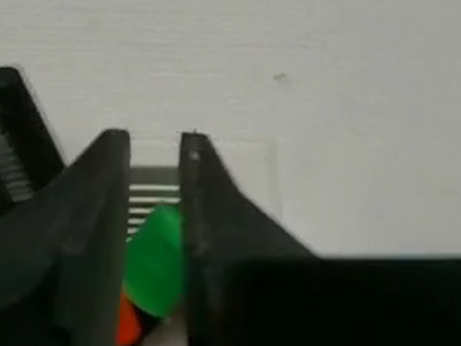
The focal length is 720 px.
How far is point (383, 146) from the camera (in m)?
0.377
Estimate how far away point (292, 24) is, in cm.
41.0
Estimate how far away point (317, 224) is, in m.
0.352
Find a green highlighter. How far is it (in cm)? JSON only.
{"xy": [153, 283], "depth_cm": 24.1}
